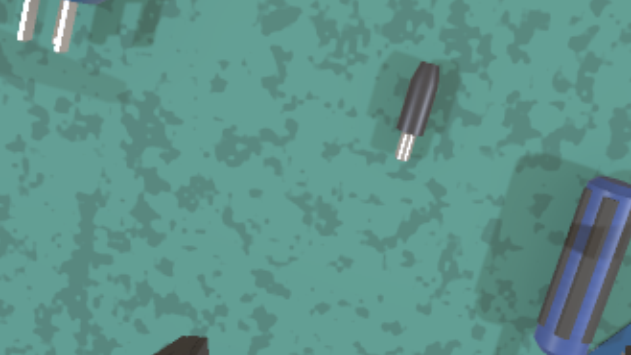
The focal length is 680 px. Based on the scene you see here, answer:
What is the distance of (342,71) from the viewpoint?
0.832 feet

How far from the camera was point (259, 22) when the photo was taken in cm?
25.4

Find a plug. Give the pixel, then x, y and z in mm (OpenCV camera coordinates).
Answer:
(417, 108), at (36, -25, 242)

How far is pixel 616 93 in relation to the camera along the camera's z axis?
24.1 centimetres

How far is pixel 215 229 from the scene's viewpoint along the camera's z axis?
0.27 meters

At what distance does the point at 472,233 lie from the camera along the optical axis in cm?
26.0

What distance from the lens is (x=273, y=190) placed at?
0.27 meters

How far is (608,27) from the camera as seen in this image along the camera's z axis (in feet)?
0.78

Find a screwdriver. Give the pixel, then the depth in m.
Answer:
[576,300], 0.238 m

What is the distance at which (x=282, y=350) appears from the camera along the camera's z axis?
0.28 metres
